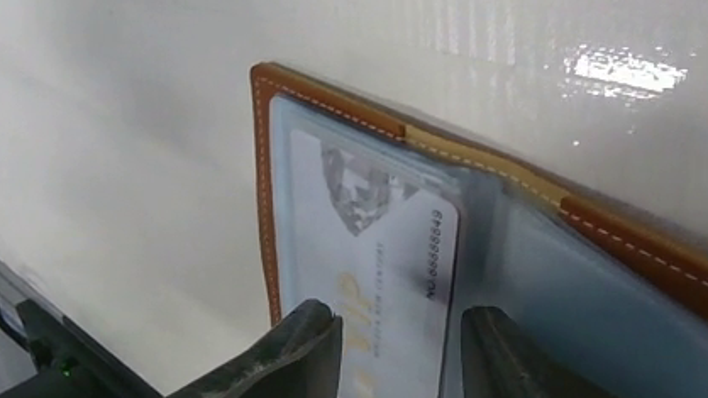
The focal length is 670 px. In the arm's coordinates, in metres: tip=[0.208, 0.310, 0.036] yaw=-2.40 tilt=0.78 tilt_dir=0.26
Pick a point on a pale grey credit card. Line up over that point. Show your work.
Pale grey credit card: at (375, 232)
Going straight down, the gripper lands at: (439, 287)
Error right in the picture ≈ -0.021 m
Error up in the picture ≈ 0.007 m
Picture right, in the arm's axes = (cos(yaw), sin(yaw)) = (cos(-2.40), sin(-2.40)) = (-0.737, -0.675)
Picture up, in the arm's axes = (-sin(yaw), cos(yaw)) = (0.675, -0.737)
Move = error right × picture right + error up × picture up = -0.021 × (-0.737, -0.675) + 0.007 × (0.675, -0.737) = (0.020, 0.009) m
Goal = tip + move = (0.208, 0.310) + (0.020, 0.009) = (0.228, 0.319) m
Distance to move = √(0.020² + 0.009²) = 0.022 m
Lined up before the move (within 0.02 m)? 0.022 ≥ 0.02, so no
